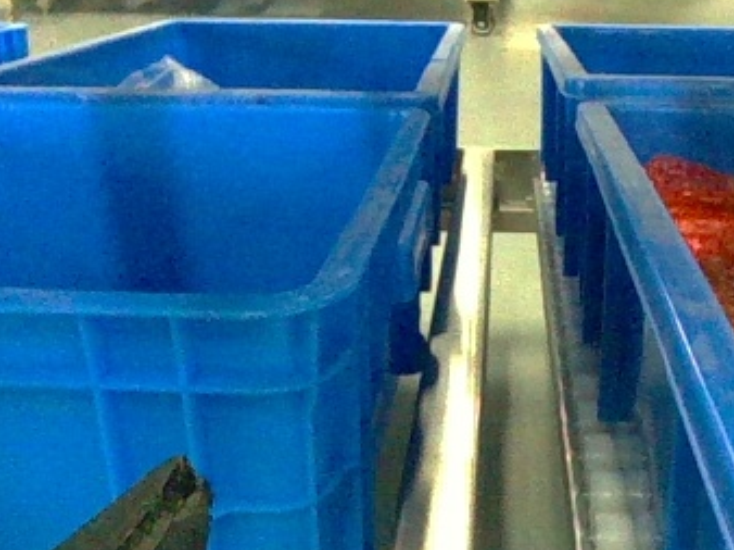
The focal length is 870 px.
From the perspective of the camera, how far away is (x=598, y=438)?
19.35 inches

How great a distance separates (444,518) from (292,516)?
151mm

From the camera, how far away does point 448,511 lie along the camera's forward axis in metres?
0.436

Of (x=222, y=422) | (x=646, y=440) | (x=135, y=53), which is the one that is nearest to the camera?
(x=222, y=422)

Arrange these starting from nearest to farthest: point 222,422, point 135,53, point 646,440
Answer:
point 222,422
point 646,440
point 135,53

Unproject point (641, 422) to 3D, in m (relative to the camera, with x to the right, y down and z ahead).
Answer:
(0.146, 0.079, 0.452)

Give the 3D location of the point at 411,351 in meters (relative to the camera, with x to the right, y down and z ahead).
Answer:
(0.028, 0.046, 0.527)

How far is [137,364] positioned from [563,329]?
400 mm

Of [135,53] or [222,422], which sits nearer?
[222,422]

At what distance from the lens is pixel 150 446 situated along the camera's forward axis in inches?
11.42

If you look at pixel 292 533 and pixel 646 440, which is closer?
pixel 292 533

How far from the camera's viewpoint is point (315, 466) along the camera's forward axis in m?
0.292

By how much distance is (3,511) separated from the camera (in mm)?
310

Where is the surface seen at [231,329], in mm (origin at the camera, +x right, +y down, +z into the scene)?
(-39, 16, 268)

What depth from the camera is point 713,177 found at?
0.525 meters

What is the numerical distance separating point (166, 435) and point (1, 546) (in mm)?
80

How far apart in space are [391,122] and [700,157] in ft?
0.666

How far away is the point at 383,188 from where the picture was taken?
15.34 inches

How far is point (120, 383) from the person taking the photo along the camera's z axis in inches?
11.00

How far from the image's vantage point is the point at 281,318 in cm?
26.2

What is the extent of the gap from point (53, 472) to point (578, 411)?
317 millimetres
